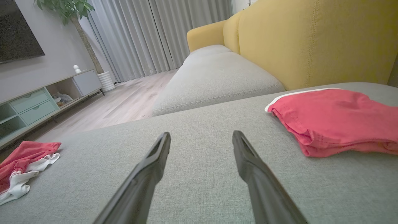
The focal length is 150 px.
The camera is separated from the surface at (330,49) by 0.44 m.
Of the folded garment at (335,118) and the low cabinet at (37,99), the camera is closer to the folded garment.
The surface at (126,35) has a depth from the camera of 3.29 m.
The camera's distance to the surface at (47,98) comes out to 1.84 m.
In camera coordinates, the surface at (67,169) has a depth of 0.30 m.
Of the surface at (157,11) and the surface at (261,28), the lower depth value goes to the surface at (261,28).
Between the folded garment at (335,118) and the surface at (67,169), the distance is 0.48 m.
